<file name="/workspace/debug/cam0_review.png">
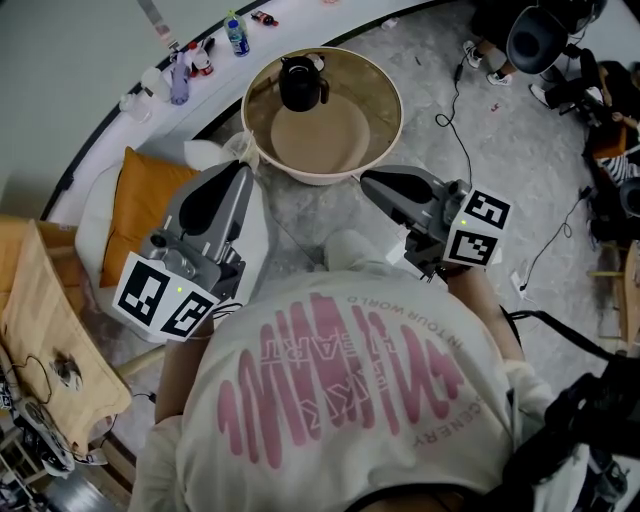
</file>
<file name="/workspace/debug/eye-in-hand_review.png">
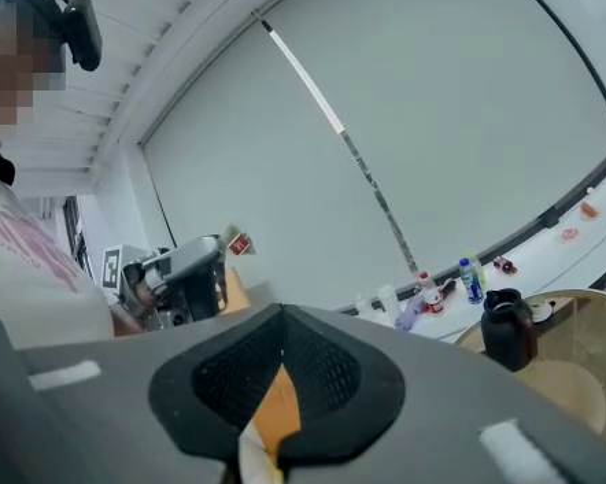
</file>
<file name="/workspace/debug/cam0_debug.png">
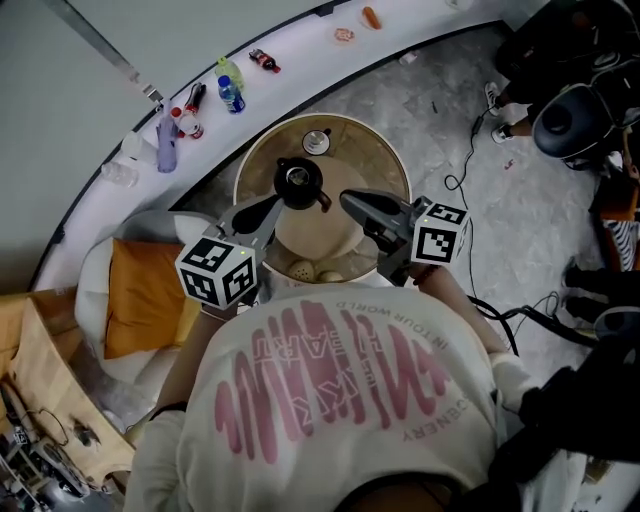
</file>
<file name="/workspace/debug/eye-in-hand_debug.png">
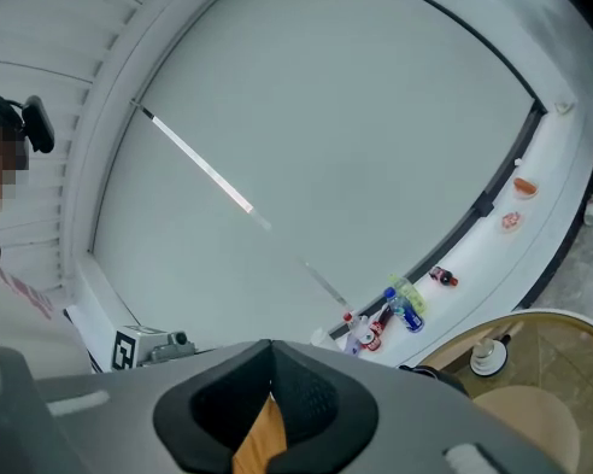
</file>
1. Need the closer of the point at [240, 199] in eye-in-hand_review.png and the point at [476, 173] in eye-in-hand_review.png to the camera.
Depth-wise, of the point at [240, 199] in eye-in-hand_review.png and the point at [476, 173] in eye-in-hand_review.png, the nearer is the point at [476, 173] in eye-in-hand_review.png.
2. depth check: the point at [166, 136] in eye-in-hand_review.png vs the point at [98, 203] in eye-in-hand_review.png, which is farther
Between the point at [166, 136] in eye-in-hand_review.png and the point at [98, 203] in eye-in-hand_review.png, the one lying at greater depth is the point at [98, 203] in eye-in-hand_review.png.
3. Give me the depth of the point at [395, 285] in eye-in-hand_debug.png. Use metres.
The distance between the lens and the point at [395, 285] in eye-in-hand_debug.png is 0.66 m.
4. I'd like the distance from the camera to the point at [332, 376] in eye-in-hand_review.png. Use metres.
The camera depth at the point at [332, 376] in eye-in-hand_review.png is 0.08 m.
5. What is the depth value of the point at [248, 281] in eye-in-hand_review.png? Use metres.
From the look of it, the point at [248, 281] in eye-in-hand_review.png is 1.48 m from the camera.
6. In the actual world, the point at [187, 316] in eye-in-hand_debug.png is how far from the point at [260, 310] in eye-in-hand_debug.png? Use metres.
The straight-line distance between the point at [187, 316] in eye-in-hand_debug.png and the point at [260, 310] in eye-in-hand_debug.png is 0.64 m.
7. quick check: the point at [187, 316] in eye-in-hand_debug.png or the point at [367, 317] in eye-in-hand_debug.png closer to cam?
Of the point at [187, 316] in eye-in-hand_debug.png and the point at [367, 317] in eye-in-hand_debug.png, the shallower in depth is the point at [367, 317] in eye-in-hand_debug.png.
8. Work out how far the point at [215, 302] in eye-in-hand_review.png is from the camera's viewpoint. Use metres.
Looking through the camera, the point at [215, 302] in eye-in-hand_review.png is about 0.26 m away.
